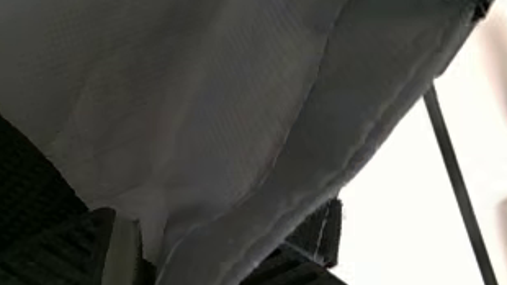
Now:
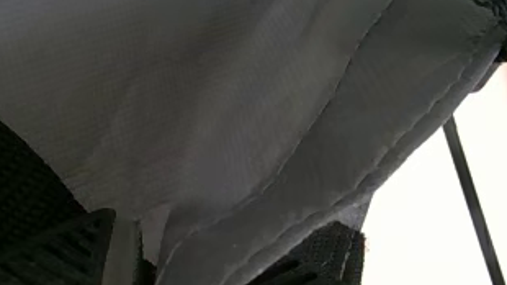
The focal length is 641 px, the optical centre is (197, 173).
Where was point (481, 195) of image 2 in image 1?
[463, 169]
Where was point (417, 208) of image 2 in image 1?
[398, 183]
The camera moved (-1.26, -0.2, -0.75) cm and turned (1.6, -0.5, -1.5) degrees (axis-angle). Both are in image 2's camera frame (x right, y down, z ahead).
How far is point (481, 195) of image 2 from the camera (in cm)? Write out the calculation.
Match in image 1: (463, 169)
Lens distortion: small
With the camera's turn undone = (463, 169) rotated by (-1.6, 0.5, 1.5) degrees = (469, 194)
Shift in x = 469 - 481 = -12 px
Pixels from centre = 469 - 197 = 272 px
Depth = (focal length * move right - pixels from centre * move ahead) / shift = (641 * (-1.26) - 272 * (-0.75)) / (-12) = (-807.66 - (-204)) / (-12) = -603.66 / (-12) = 50.3 cm
